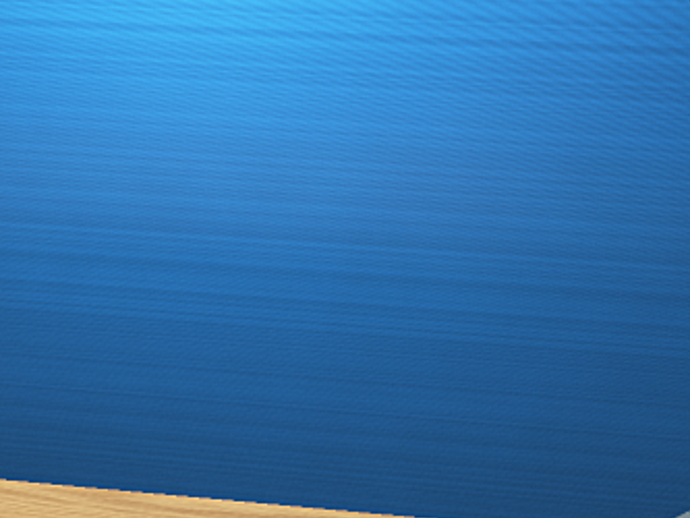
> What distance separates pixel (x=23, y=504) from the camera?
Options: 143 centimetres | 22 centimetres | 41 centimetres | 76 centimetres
76 centimetres
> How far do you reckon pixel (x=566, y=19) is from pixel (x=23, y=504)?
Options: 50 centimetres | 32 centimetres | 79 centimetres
50 centimetres
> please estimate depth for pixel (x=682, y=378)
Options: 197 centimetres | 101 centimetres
101 centimetres
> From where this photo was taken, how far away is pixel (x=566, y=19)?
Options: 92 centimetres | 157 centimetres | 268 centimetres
92 centimetres
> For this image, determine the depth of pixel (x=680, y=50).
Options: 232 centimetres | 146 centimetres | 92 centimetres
92 centimetres
